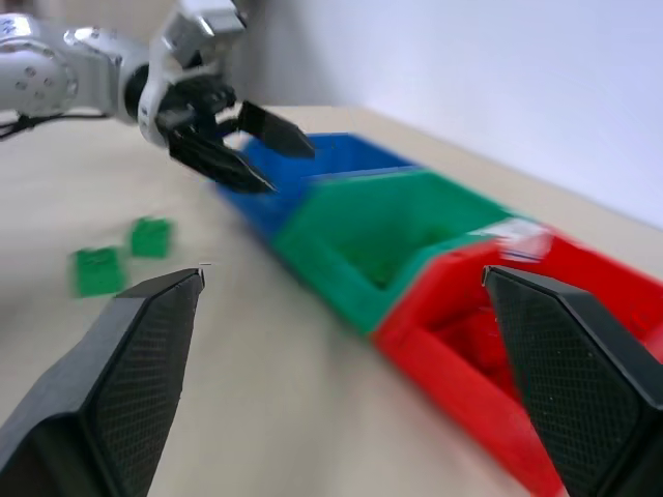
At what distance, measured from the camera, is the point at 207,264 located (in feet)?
1.10

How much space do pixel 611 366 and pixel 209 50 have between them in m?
0.29

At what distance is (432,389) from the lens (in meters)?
0.23

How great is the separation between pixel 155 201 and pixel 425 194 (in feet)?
0.88

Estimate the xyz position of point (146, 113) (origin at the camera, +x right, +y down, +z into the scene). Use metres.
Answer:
(-0.127, -0.095, 0.289)

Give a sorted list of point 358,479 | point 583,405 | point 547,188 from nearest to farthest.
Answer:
point 583,405
point 358,479
point 547,188

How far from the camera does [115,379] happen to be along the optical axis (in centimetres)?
5.9

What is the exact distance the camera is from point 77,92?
30.0 cm

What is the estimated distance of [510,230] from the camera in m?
0.29

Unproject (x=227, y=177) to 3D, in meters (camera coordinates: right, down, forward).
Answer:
(-0.067, -0.048, 0.281)

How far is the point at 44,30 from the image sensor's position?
279 millimetres

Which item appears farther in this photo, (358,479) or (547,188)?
(547,188)

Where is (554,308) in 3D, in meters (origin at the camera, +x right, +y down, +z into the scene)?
(0.041, 0.011, 0.073)

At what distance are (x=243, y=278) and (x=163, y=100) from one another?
14.2 centimetres

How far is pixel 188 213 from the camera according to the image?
40.4cm

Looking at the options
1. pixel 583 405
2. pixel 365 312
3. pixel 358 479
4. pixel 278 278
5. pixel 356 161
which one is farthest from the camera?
pixel 356 161

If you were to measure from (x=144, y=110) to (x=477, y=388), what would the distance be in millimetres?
280

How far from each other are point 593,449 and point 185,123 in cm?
29.7

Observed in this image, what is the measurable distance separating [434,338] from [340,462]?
0.09m

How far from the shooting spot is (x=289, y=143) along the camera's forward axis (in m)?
0.34

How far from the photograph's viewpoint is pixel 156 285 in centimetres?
8.0

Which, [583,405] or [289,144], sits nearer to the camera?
[583,405]
